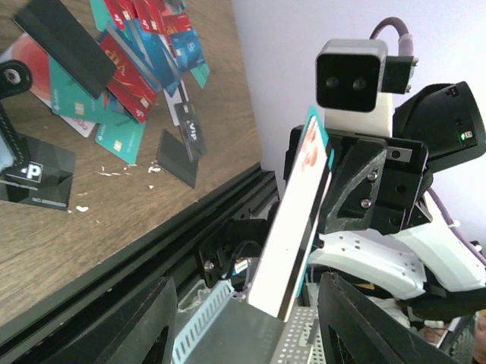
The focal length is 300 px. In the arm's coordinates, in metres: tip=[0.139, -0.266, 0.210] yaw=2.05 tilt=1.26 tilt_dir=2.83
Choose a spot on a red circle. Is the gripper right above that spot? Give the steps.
Red circle: at (29, 58)
Going straight down, the gripper lands: left of the image
Offset right in the image ≈ 0.014 m
Offset up in the image ≈ 0.175 m
Image right, in the arm's axes = (cos(yaw), sin(yaw)) = (cos(2.05), sin(2.05)) = (-0.461, 0.887)
Image up, in the arm's axes = (-sin(yaw), cos(yaw)) = (-0.887, -0.461)
Move = offset right × image right + offset up × image up = 0.014 × (-0.461, 0.887) + 0.175 × (-0.887, -0.461) = (-0.162, -0.068) m
Goal = tip + move = (0.139, -0.266) + (-0.162, -0.068) = (-0.023, -0.334) m
Length of the move = √((-0.162)² + (-0.068)²) = 0.176 m
Lined up (within 0.02 m)? 0.176 ≥ 0.02, so no
